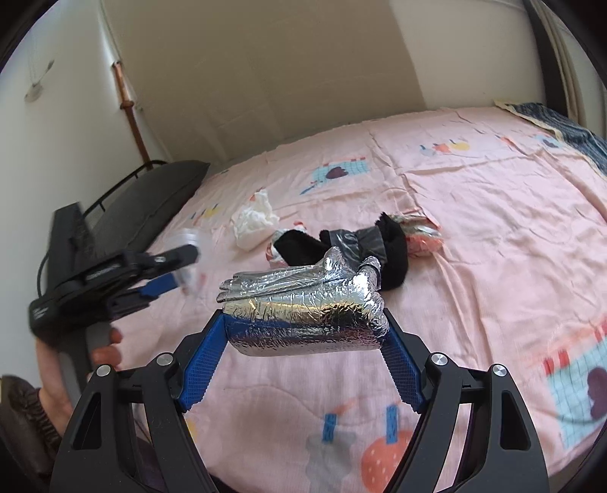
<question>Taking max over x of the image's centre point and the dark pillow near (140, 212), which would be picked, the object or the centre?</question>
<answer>the centre</answer>
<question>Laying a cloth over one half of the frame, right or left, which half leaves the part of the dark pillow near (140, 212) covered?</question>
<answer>left</answer>
